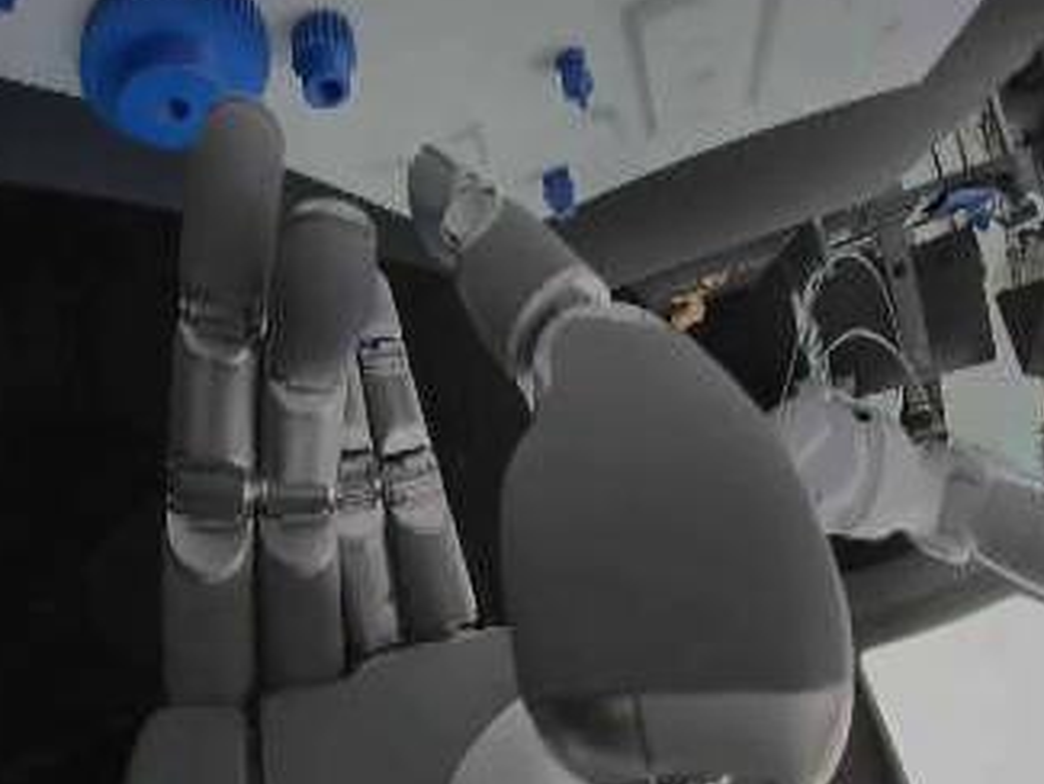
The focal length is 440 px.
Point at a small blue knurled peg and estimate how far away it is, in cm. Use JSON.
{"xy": [322, 53], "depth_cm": 11.4}
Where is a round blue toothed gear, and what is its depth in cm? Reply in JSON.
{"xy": [171, 53], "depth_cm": 9.0}
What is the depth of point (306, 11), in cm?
11.6
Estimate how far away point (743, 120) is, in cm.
23.9
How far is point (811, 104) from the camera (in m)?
0.225
